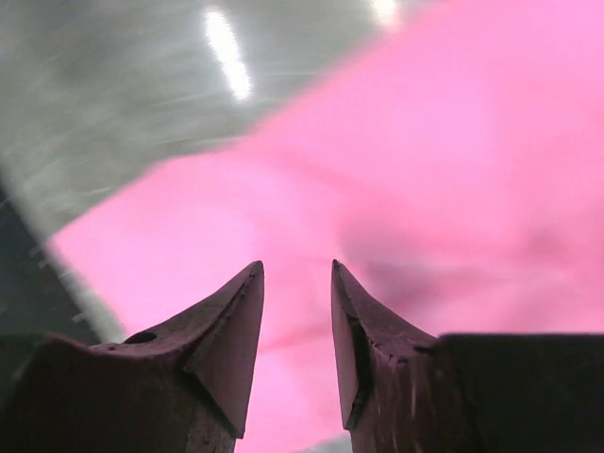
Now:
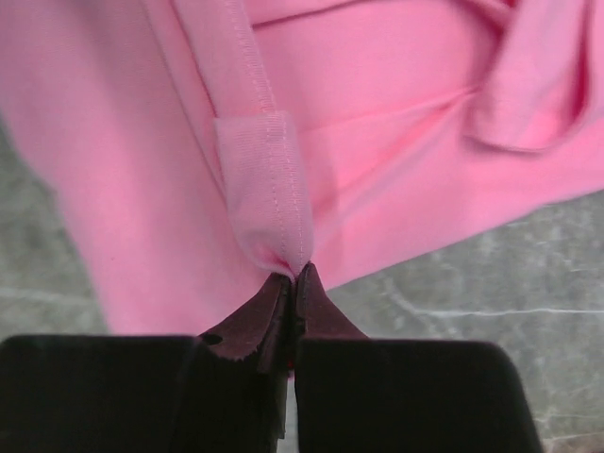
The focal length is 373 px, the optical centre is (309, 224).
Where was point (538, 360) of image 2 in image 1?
out of view
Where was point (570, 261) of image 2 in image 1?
out of view
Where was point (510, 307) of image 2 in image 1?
out of view
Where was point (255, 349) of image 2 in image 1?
on the gripper
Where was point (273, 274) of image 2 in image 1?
on the gripper
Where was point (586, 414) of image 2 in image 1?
out of view
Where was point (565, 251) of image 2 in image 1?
out of view
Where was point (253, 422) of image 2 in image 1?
on the gripper
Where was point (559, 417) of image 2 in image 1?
out of view
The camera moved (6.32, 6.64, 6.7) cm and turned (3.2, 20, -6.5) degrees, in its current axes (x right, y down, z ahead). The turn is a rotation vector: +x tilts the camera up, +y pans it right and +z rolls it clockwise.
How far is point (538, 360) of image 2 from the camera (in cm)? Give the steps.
In image 1: out of view, so can't triangulate
Depth ≈ 27.0 cm
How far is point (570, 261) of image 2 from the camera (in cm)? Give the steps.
In image 1: out of view, so can't triangulate
Depth ≈ 24.7 cm
